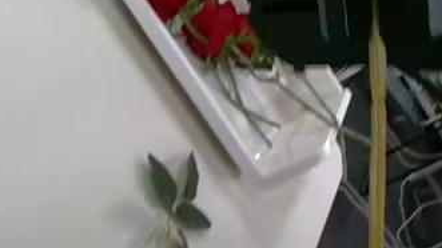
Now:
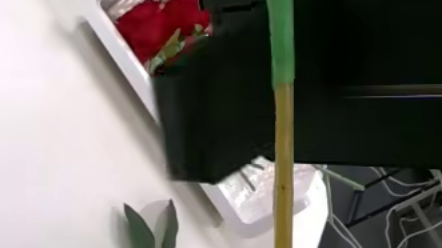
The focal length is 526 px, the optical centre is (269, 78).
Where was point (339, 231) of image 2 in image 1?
[353, 199]
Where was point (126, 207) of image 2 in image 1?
[150, 156]
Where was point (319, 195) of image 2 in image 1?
[334, 154]
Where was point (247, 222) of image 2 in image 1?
[264, 174]
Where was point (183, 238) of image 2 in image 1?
[203, 188]
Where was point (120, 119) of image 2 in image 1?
[143, 75]
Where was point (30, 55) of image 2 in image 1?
[57, 12]
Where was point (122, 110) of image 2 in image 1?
[144, 67]
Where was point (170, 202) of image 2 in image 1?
[190, 154]
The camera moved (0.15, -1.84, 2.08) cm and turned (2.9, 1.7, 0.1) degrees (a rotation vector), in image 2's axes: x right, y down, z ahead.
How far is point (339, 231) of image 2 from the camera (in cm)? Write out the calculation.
Same point in image 1: (353, 199)
Lens distortion: small
Without the rotation = (353, 199) rotated by (-2.9, -1.7, -0.1) degrees = (338, 227)
Disparity in y = 227 - 231 = -4 px, too small to triangulate
Estimated depth: about 295.9 cm
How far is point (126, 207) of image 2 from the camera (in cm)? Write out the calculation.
Same point in image 1: (150, 156)
Lens distortion: small
Without the rotation = (150, 156) rotated by (-2.9, -1.7, -0.1) degrees = (132, 184)
Disparity in y = 184 - 207 = -23 px
Pixels from centre = 184 - 78 = 106 px
Depth = (focal length * move down - pixels from centre * move ahead) / disparity = (526 * (-1.84) - 106 * 2.08) / (-23) = (-967.84 - 220.48) / (-23) = -1188.32 / (-23) = 51.7 cm
